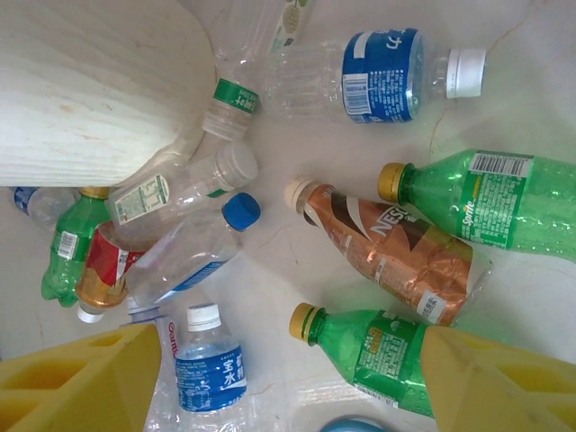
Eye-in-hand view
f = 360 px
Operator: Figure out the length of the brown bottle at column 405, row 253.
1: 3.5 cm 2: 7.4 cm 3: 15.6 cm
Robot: 3: 15.6 cm
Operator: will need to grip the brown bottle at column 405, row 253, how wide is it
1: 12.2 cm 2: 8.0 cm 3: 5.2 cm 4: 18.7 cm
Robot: 3: 5.2 cm
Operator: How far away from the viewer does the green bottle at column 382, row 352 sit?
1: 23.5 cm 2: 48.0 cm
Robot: 1: 23.5 cm
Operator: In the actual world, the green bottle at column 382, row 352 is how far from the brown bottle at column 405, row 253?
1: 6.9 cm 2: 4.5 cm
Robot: 1: 6.9 cm
